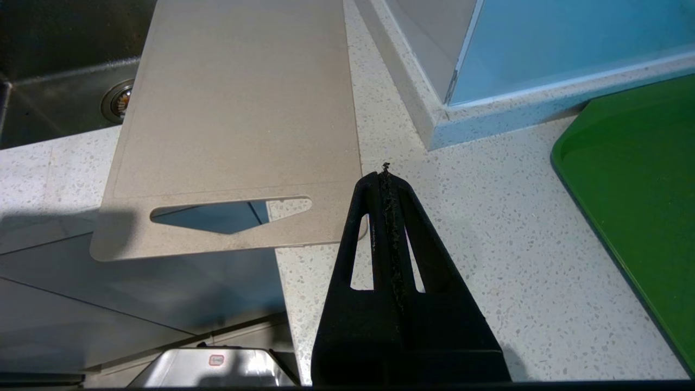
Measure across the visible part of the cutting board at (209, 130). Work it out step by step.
Actual span ≈ 26.1 cm
Opposite edges: (121, 130), (356, 130)
Span in the image = 356 − 121 = 235 px
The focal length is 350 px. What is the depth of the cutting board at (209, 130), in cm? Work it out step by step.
Depth = focal length × actual span / span in the image = 350 × 26.1 / 235 = 38.9 cm
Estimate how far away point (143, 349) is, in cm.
98.3
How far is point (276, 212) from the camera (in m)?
0.34
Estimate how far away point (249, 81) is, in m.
0.41
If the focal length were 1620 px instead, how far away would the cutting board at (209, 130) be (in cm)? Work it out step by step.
Depth = focal length × actual span / span in the image = 1620 × 26.1 / 235 = 179.9 cm
